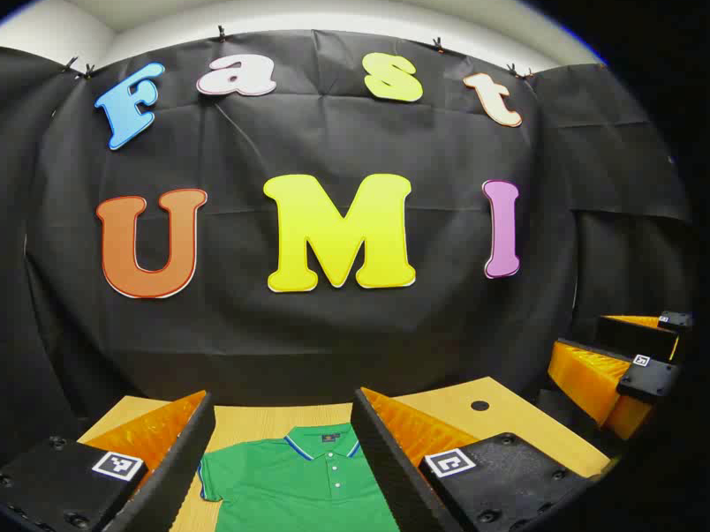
the wooden table located at (502, 417) depth estimate: 51.8 cm.
distance camera to pixel (343, 110): 65.9 cm.
pixel (468, 217) camera range: 71.7 cm.
